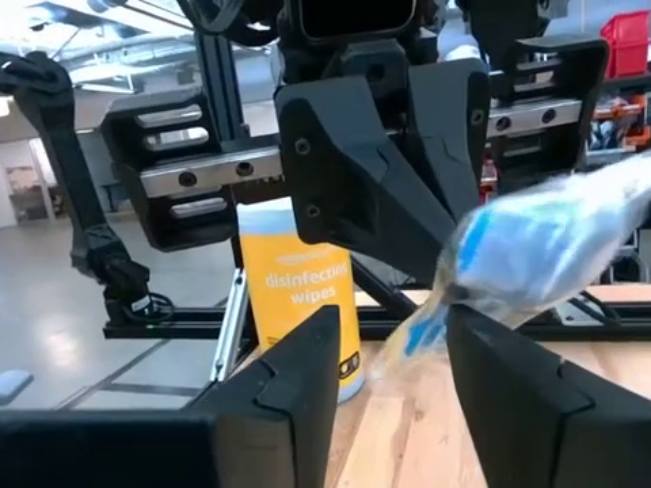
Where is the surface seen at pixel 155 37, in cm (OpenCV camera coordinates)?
(-176.4, -215.3, 464.5)

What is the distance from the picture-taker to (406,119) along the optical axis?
165 mm

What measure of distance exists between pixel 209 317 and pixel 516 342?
0.67m

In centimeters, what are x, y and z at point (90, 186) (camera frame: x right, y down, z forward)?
(-36.3, -8.9, 69.6)

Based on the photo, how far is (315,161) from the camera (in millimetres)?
148

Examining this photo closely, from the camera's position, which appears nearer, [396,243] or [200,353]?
[396,243]

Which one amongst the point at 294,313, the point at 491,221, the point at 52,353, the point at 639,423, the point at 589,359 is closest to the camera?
the point at 639,423

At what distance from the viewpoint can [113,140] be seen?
15.2 cm

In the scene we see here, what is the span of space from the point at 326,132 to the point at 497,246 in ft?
0.21

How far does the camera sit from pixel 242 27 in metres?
0.21

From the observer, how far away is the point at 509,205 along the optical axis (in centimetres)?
10.2

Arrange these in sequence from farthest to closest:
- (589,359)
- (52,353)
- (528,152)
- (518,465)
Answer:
(52,353) → (589,359) → (528,152) → (518,465)

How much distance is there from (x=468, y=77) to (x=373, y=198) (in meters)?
0.06

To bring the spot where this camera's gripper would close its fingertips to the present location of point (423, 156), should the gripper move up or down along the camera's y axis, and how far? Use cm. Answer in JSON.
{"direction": "up", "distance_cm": 4.7}

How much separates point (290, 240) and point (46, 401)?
2563mm

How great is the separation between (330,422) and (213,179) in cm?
11.0

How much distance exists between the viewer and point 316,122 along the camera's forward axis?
0.459 ft

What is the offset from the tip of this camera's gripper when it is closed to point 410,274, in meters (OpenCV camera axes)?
(0.008, -0.010, 0.019)

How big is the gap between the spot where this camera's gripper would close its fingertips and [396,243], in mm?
28

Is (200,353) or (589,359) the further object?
(200,353)

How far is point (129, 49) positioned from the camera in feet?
15.28

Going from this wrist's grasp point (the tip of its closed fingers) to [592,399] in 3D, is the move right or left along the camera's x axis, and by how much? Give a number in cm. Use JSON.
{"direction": "right", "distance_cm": 2.0}

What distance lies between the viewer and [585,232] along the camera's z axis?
0.10 metres

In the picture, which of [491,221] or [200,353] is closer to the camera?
[491,221]

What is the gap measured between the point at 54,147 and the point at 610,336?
79.0cm

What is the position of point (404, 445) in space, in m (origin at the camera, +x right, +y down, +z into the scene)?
(0.069, 0.175, 0.376)

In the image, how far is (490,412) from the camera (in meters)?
0.08
